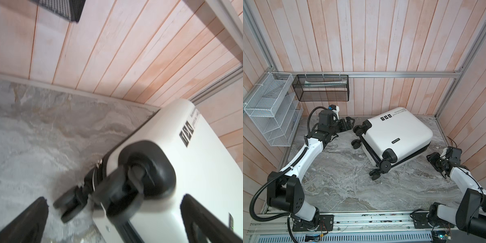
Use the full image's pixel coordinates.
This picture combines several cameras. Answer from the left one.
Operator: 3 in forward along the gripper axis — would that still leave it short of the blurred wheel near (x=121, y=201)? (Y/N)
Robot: N
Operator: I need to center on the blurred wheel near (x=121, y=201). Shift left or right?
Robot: right
